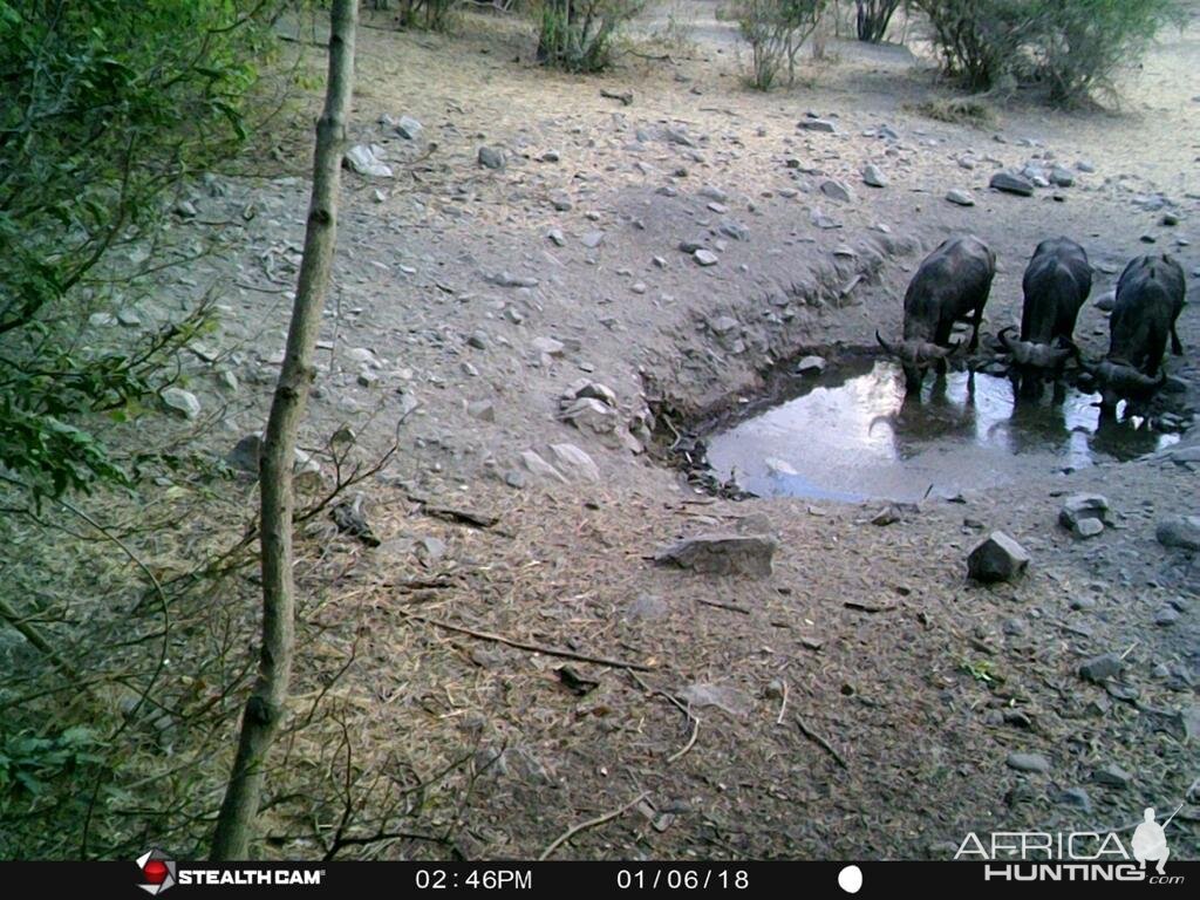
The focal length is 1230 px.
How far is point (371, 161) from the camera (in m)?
8.703
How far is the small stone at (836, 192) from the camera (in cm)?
1027.3
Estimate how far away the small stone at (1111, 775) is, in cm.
376.6
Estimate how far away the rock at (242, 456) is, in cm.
503.5
